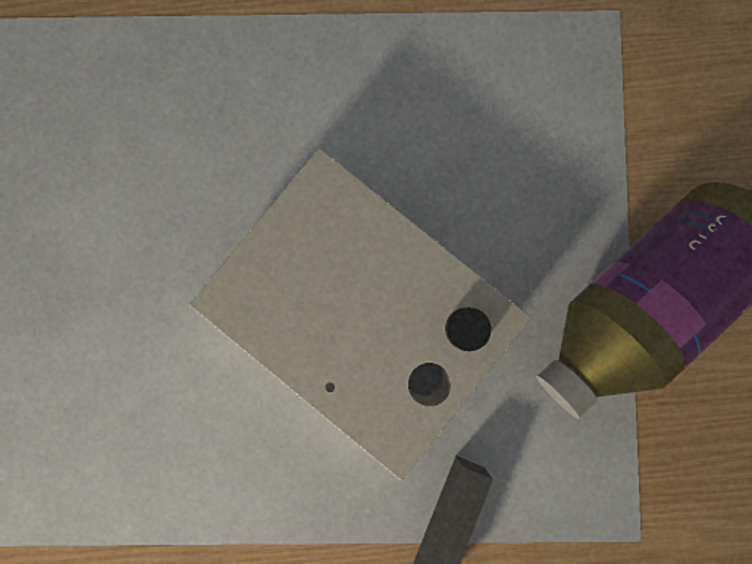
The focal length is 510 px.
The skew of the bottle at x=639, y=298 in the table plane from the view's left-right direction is 42°.
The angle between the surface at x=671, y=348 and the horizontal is 19°.
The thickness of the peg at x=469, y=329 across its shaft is 0.9 inches.
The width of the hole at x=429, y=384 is 0.9 inches.
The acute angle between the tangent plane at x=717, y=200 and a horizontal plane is 52°.
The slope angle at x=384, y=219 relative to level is 0°.
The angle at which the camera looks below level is 86°.
